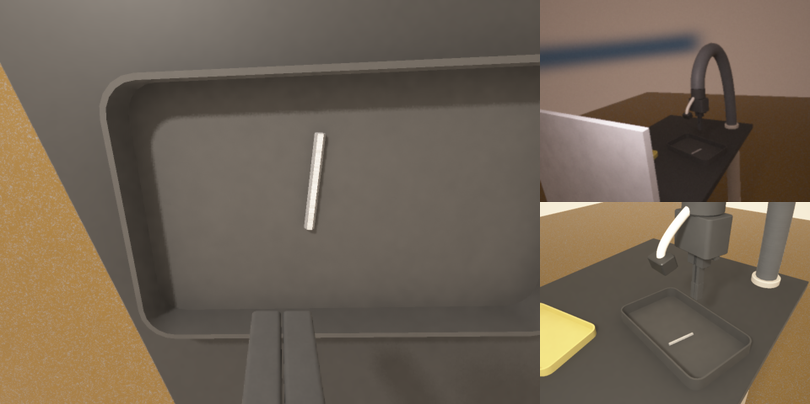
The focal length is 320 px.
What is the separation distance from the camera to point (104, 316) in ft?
4.226

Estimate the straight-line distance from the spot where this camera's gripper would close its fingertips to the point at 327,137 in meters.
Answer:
0.138

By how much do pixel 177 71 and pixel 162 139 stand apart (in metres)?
0.054

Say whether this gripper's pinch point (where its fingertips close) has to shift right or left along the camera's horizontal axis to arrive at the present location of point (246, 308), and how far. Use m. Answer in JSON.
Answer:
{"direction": "left", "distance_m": 0.023}

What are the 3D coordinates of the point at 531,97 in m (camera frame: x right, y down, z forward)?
(0.163, -0.065, 0.196)

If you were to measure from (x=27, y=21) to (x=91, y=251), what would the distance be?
3.835 ft

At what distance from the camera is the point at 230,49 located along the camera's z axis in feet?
0.644

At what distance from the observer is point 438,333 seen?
0.721 ft

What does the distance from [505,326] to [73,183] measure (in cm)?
32.5

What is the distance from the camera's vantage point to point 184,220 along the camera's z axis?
0.754 ft

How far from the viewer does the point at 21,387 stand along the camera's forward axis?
56.13 inches

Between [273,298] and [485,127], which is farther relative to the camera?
[273,298]

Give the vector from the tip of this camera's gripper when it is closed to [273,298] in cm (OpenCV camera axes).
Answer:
(-0.2, 3.3, 14.2)

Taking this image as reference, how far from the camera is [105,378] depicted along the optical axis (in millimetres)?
1392

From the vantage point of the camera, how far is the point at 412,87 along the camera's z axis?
197 mm

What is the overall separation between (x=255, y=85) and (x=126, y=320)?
53.35 inches

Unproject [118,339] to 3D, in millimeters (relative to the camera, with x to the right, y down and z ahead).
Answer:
(-635, 578, 1322)

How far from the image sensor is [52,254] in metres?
1.205

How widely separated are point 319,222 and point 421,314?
10.6 centimetres

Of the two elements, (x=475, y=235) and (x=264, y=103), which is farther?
(x=475, y=235)

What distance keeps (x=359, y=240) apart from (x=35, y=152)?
48.54 inches

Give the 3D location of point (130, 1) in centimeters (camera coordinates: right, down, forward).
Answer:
(-8.4, -12.1, 19.0)

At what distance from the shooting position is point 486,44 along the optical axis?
0.626 ft

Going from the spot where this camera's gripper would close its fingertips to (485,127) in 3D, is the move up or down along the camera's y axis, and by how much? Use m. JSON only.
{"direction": "up", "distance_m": 0.091}
